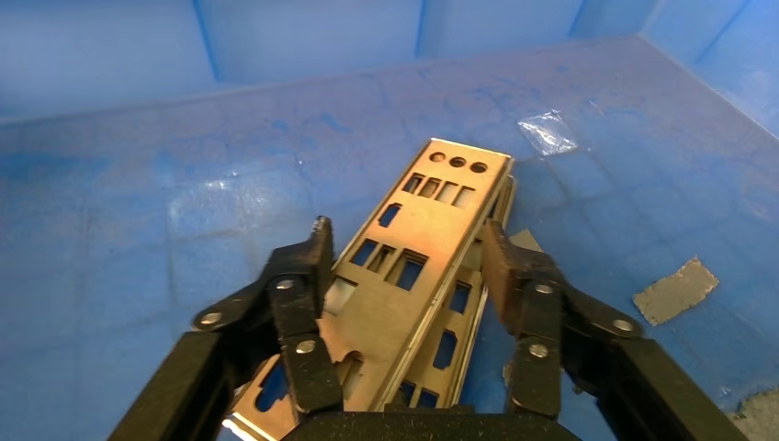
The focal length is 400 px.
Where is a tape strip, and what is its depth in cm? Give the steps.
Position in the image: (675, 288)
Endpoints: (667, 277), (687, 308)
Span in the image = √((687 − 667)² + (308 − 277)²) = 37 px
True span ≈ 1.6 cm
Distance = focal length × true span ÷ span in the image = 400 × 1.6 ÷ 37 = 17.3 cm
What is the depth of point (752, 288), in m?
0.189
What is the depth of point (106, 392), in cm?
13.9
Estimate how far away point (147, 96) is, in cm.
22.0
